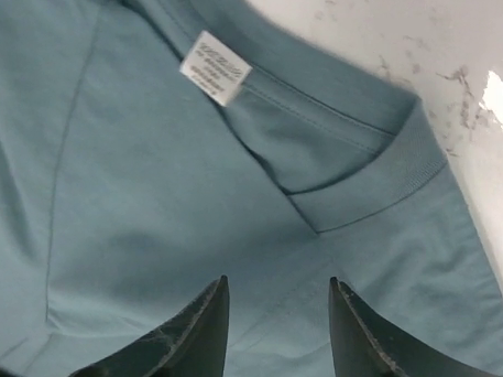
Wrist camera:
If the wrist turned the camera toward the cloth at x=98, y=190, would it be turning right or left?
(A) right (B) left
B
Turning the camera which way, right or left, would fail to move the cloth at x=98, y=190 toward the centre of the frame?
(A) right (B) left
A
